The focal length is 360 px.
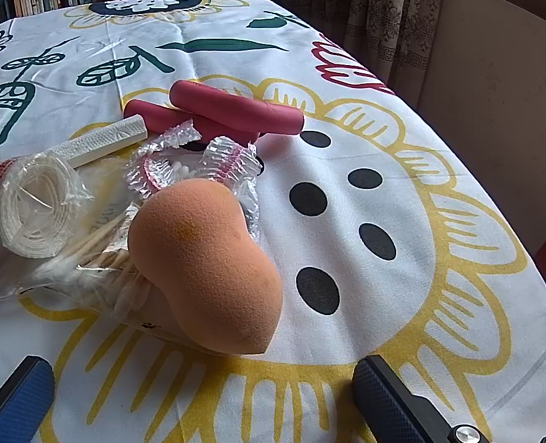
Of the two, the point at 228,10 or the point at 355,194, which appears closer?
the point at 355,194

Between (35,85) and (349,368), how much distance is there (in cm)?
28.7

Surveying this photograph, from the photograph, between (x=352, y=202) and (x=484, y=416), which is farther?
(x=352, y=202)

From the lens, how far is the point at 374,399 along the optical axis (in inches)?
3.73

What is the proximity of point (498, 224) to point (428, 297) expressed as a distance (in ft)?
0.273

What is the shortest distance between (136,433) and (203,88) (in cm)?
16.2

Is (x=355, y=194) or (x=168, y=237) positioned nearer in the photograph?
(x=168, y=237)

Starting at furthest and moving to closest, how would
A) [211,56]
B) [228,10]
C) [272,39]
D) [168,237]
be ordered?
1. [228,10]
2. [272,39]
3. [211,56]
4. [168,237]

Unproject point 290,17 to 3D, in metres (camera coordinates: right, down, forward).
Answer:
(0.031, -0.253, 0.400)

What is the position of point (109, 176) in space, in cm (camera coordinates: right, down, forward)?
(-7.7, -2.3, 16.0)

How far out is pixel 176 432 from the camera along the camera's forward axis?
90 mm

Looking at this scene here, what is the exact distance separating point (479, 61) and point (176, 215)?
46.95 inches

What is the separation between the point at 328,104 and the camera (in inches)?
9.32

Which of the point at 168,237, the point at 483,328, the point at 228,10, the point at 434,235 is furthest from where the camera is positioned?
the point at 228,10

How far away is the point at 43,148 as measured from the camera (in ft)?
0.563

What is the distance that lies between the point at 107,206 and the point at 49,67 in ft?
0.667

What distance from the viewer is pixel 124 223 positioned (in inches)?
5.11

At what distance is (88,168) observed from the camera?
16.3 cm

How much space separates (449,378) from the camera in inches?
4.49

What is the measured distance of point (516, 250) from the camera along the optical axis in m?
0.166

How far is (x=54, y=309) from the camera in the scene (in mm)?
110

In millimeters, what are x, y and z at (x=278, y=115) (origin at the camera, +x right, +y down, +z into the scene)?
(4, -52, 173)

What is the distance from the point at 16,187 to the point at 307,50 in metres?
0.287
